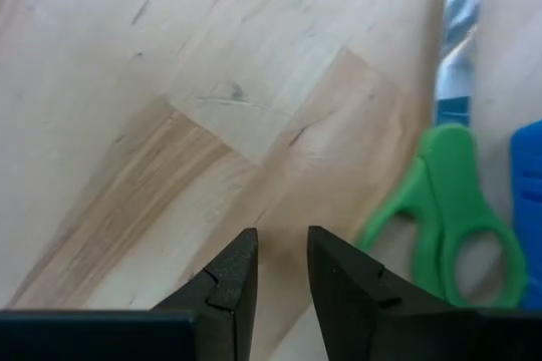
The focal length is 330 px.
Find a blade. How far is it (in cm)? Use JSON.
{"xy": [456, 68], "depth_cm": 10.5}
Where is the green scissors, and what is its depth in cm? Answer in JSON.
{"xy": [438, 196], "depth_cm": 10.4}
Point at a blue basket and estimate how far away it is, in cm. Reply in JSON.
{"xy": [541, 141], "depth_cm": 9.3}
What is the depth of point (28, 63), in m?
0.105
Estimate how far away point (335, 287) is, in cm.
7.8
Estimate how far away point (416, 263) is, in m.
0.110
